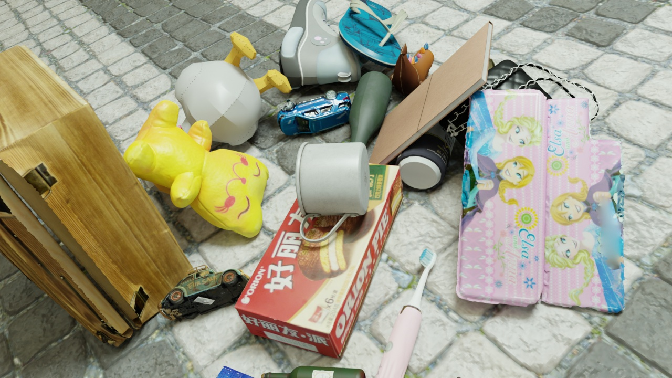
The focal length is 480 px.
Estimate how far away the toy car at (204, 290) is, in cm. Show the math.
Opposite edges: (159, 311), (249, 277)
True span ≈ 11.3 cm
Apparent span = sqrt((249 - 159)^2 + (311 - 277)^2) = 96 px
Distance from the camera = focal length * true span / apparent span = 480 * 11.3 / 96 = 56.5 cm
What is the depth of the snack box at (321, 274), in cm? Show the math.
Opposite edges: (371, 163), (297, 347)
True span ≈ 23.2 cm
Apparent span = sqrt((371 - 297)^2 + (347 - 163)^2) = 198 px
Distance from the camera = focal length * true span / apparent span = 480 * 23.2 / 198 = 56.2 cm
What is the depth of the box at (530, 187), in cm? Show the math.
Opposite edges: (534, 89), (534, 304)
True span ≈ 22.3 cm
Apparent span = 304 - 89 = 215 px
Distance from the camera = focal length * true span / apparent span = 480 * 22.3 / 215 = 49.8 cm
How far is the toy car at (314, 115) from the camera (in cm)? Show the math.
Opposite edges: (277, 121), (351, 105)
True span ≈ 11.8 cm
Apparent span = sqrt((351 - 277)^2 + (121 - 105)^2) = 76 px
Distance from the camera = focal length * true span / apparent span = 480 * 11.8 / 76 = 74.5 cm
